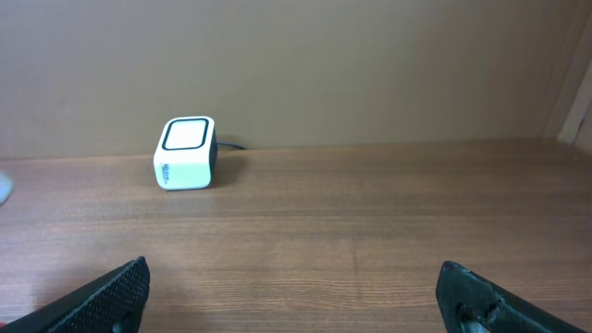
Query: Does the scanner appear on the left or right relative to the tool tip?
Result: left
